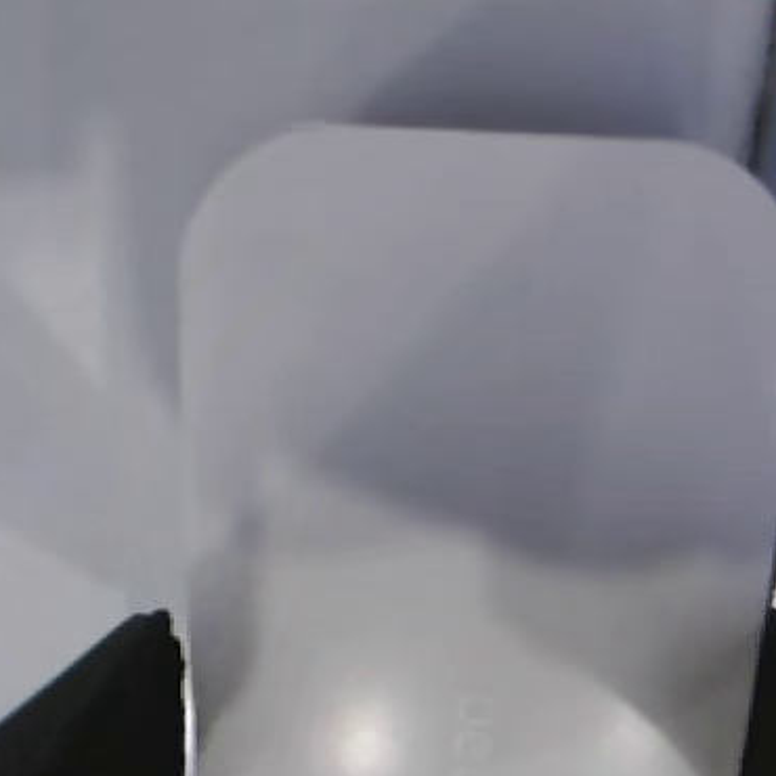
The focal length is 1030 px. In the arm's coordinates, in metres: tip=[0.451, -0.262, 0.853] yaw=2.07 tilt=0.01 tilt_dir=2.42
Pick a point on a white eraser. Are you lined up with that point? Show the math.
White eraser: at (481, 475)
Where the gripper would land: (454, 674)
Offset right in the picture: about 0.002 m
Offset up in the picture: about 0.029 m
Picture right, in the arm's axes = (cos(yaw), sin(yaw)) = (cos(2.07), sin(2.07)) = (-0.479, 0.878)
Picture up, in the arm's axes = (-sin(yaw), cos(yaw)) = (-0.878, -0.479)
Move = offset right * picture right + offset up * picture up = 0.002 * (-0.479, 0.878) + 0.029 * (-0.878, -0.479) = (-0.026, -0.012) m
New position = tip + move = (0.451, -0.262) + (-0.026, -0.012) = (0.425, -0.274) m
Length of the move = sqrt((-0.026)^2 + (-0.012)^2) = 0.029 m
Lined up (within 0.02 m)? 0.029 >= 0.02, so no
